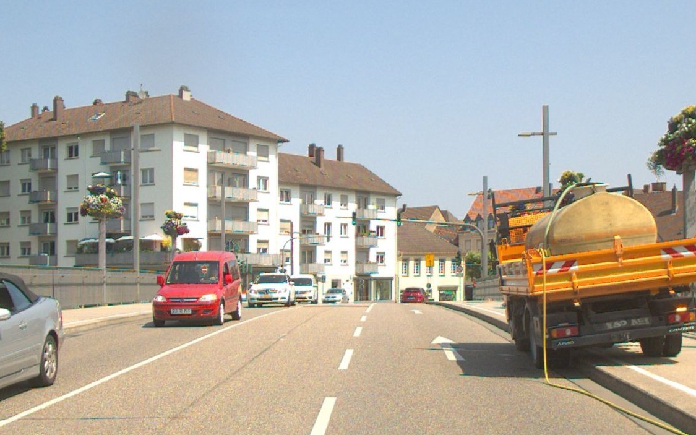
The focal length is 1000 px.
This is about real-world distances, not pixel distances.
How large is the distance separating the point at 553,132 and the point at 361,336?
19.8 metres

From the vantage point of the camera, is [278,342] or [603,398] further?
[278,342]

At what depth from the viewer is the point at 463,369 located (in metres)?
13.6

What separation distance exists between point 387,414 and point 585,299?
4.41m

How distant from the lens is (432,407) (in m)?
10.1

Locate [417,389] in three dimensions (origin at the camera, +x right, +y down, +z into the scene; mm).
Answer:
(800, 1875, 11373)

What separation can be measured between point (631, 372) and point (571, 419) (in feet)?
9.71

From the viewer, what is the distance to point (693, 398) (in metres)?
9.72

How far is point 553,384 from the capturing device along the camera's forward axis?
12093 millimetres

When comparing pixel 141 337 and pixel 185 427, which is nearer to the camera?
pixel 185 427

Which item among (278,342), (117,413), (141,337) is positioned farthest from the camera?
(141,337)

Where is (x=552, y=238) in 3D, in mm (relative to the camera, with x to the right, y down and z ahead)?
(2773, 276, 13549)

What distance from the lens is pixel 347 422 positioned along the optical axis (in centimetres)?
908

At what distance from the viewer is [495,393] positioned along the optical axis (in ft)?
36.7

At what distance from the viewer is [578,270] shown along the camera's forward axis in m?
12.8

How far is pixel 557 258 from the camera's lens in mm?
12713

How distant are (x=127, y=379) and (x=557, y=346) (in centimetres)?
554

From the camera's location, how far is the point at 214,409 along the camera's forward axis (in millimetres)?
9804

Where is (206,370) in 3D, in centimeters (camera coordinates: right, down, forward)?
(-189, 194, 1327)

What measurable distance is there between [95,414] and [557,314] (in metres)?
6.23

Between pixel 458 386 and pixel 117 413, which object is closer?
pixel 117 413

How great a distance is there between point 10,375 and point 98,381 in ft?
5.87

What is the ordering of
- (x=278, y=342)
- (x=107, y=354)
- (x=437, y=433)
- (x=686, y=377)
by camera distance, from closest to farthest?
1. (x=437, y=433)
2. (x=686, y=377)
3. (x=107, y=354)
4. (x=278, y=342)
